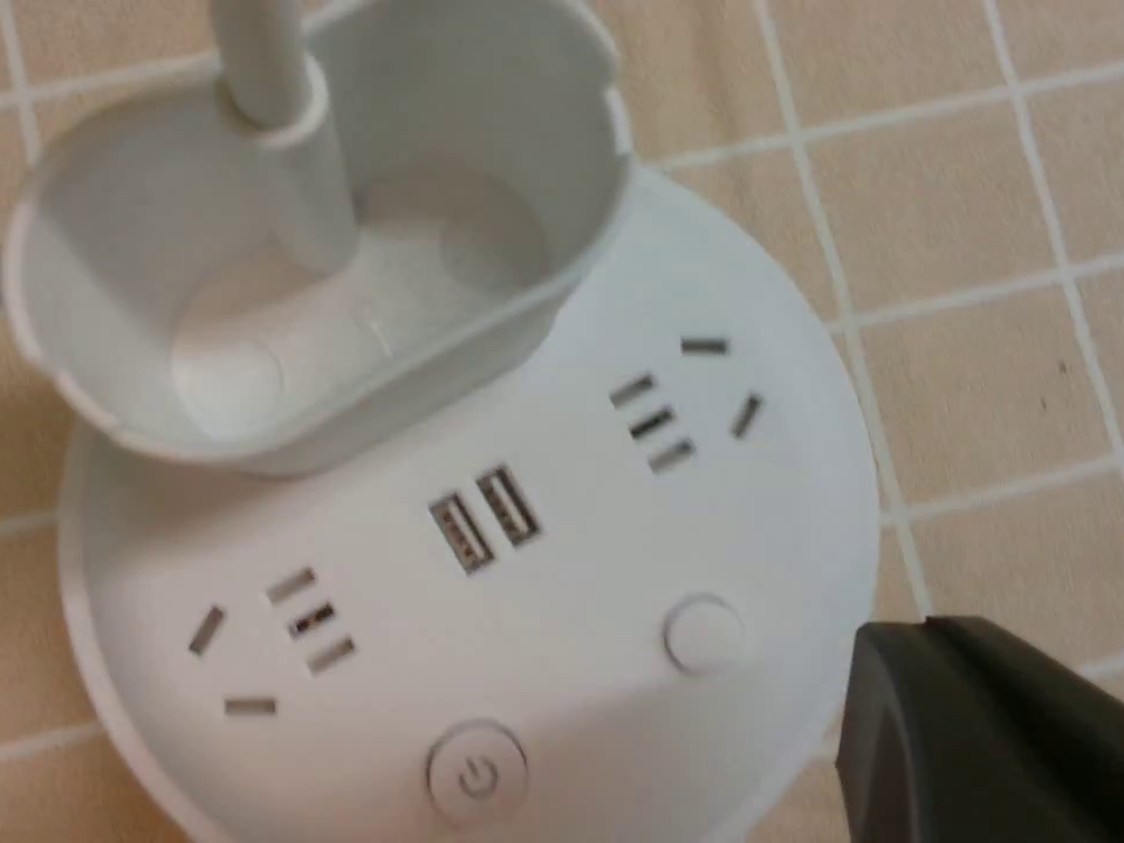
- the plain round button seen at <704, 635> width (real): 1.2 cm
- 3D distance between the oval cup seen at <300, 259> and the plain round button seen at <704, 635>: 8.3 cm
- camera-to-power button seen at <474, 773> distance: 15.5 cm
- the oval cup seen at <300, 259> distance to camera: 15.9 cm
